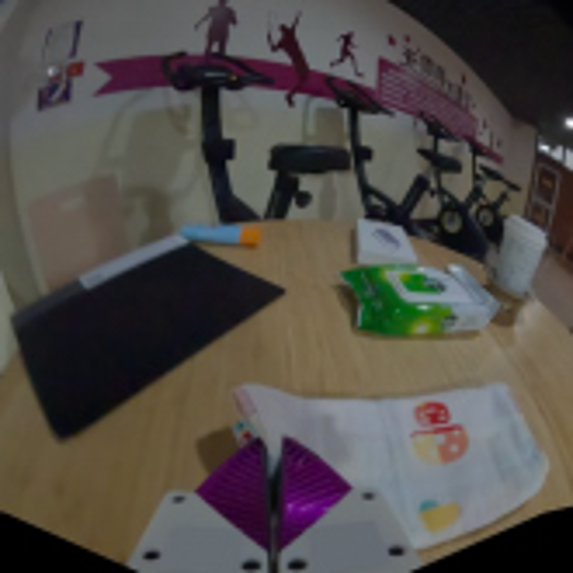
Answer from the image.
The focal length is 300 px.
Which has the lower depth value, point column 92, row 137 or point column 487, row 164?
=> Point column 92, row 137.
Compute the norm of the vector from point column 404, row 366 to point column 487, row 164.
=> Around 5.89 m.
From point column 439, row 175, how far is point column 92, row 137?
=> Around 3.17 m.
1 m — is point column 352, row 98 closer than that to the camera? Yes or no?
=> No.
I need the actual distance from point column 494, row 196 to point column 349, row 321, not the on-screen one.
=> Around 6.08 m.
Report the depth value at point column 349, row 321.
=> Around 0.36 m.
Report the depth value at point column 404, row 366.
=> Around 0.30 m.
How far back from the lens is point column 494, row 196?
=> Around 4.60 m.
